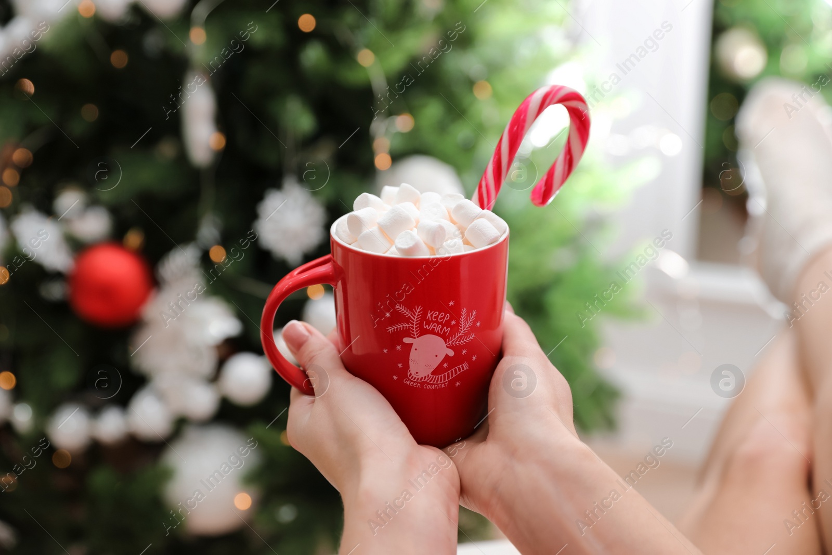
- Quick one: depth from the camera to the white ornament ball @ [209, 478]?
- The depth is 715 millimetres.
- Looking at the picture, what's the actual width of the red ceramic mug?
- Roughly 81 millimetres.
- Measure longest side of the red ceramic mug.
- It's about 124 millimetres long.
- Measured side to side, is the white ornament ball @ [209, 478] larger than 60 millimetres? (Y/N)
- Y
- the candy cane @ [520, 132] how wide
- The candy cane @ [520, 132]: about 46 millimetres.
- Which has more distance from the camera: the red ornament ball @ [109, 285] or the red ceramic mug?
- The red ornament ball is more distant.
